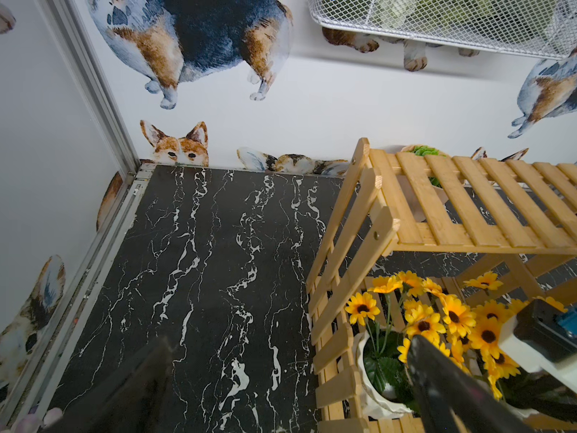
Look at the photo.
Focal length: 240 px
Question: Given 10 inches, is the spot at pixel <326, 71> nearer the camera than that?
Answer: No.

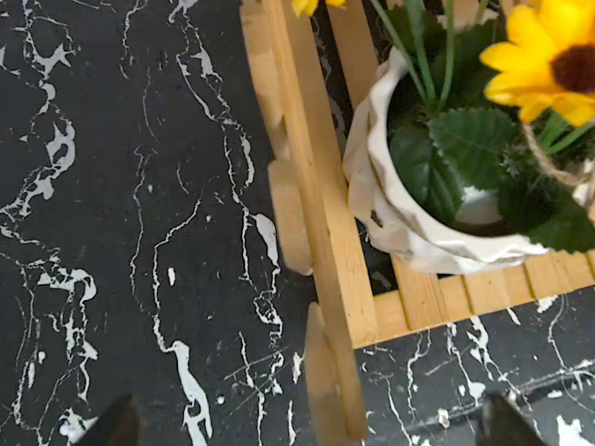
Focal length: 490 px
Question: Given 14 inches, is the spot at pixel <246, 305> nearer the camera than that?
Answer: Yes.

